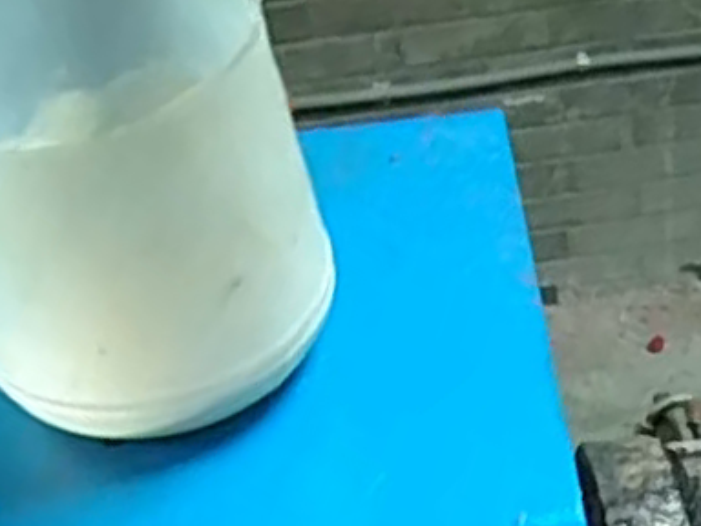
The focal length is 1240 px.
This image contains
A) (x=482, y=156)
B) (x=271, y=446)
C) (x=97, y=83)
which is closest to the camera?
(x=271, y=446)

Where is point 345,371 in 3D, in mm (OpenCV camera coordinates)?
(-1, 46, 524)

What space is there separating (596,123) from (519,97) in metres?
0.159

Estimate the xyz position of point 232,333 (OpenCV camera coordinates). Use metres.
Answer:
(-0.043, 0.026, 0.468)

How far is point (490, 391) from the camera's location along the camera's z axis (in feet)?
1.648

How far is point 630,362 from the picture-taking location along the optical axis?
6.850 feet

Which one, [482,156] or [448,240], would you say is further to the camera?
[482,156]

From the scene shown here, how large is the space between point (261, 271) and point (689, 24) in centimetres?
167.1

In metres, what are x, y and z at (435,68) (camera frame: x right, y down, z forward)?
(0.137, -0.311, 1.997)

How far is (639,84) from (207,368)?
1672 mm

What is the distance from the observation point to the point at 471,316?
0.530 meters

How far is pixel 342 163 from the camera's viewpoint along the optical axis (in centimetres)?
63.7

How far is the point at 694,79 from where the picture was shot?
2.019 m

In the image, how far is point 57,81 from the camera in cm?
54.9

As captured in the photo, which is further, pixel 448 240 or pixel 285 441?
pixel 448 240

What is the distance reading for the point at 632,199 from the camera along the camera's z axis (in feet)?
7.035

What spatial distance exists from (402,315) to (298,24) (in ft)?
4.467

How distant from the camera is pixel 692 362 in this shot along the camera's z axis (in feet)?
6.791

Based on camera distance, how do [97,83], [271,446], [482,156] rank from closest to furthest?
[271,446] → [97,83] → [482,156]

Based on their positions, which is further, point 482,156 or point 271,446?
point 482,156

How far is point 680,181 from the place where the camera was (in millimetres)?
2122

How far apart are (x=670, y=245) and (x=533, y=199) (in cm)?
30.1

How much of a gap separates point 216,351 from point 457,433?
0.100 m
